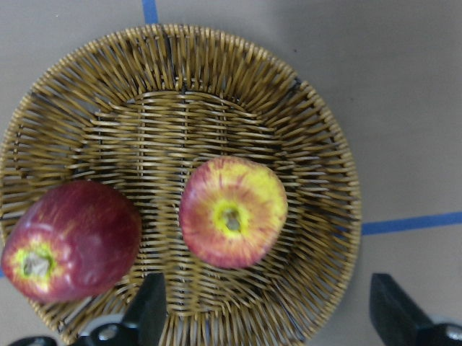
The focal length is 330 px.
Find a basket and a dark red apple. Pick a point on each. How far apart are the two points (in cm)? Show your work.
Basket: pixel (217, 43), depth ≈ 21.3 cm
Dark red apple: pixel (68, 241), depth ≈ 18.9 cm
Offset across the image ≈ 14.7 cm
Depth offset = 21.3 - 18.9 = 2.4 cm
Straight-line distance = √(offset across the image² + depth offset²) = √(14.7² + 2.4²) = 14.9 cm
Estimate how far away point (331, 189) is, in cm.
23.4
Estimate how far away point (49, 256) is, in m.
0.186
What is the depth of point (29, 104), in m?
0.218
